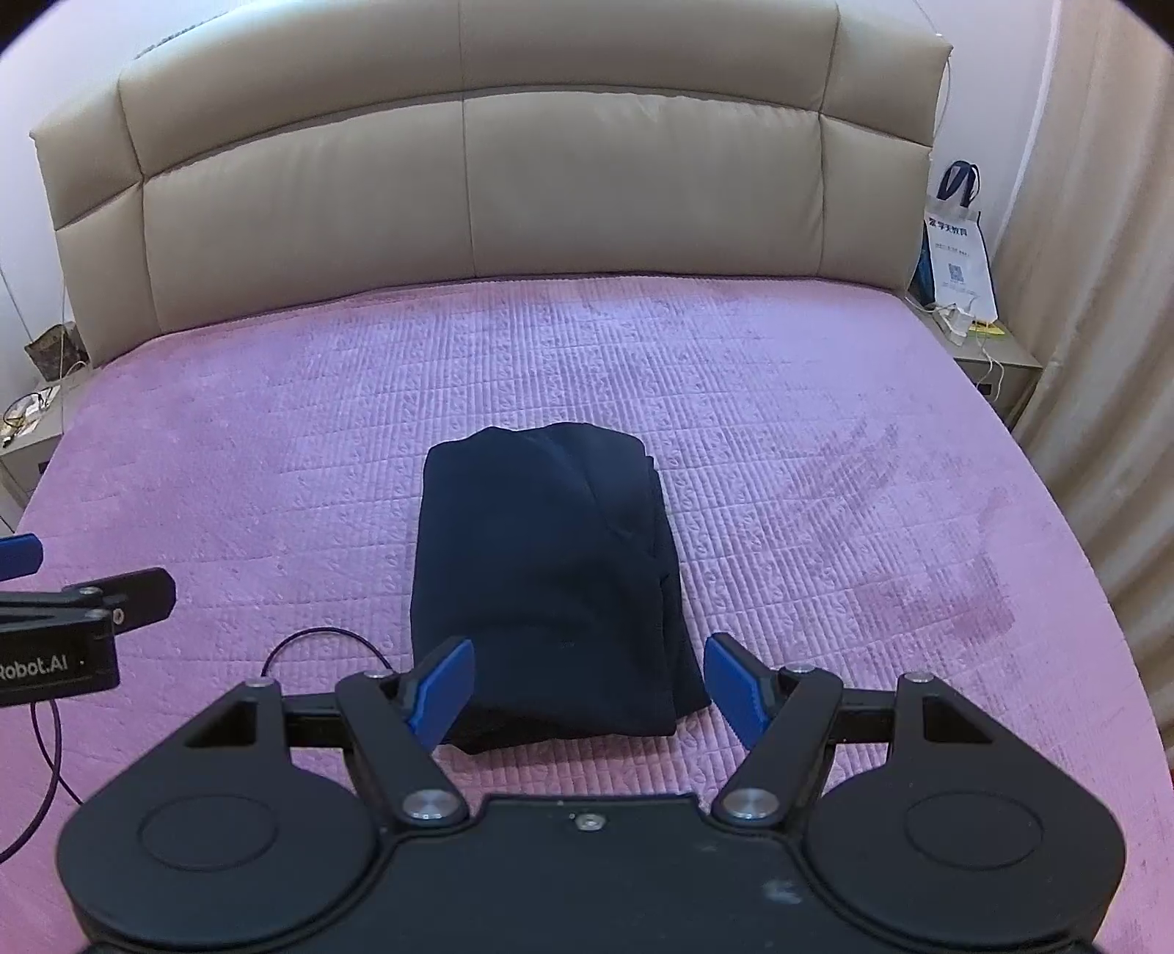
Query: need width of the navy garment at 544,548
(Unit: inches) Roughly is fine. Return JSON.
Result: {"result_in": 9}
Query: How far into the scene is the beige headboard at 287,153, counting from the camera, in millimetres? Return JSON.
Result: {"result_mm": 653}
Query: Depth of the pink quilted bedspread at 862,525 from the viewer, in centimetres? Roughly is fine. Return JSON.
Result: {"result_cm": 57}
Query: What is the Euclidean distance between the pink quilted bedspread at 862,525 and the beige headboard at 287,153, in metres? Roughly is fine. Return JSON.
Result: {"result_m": 1.02}
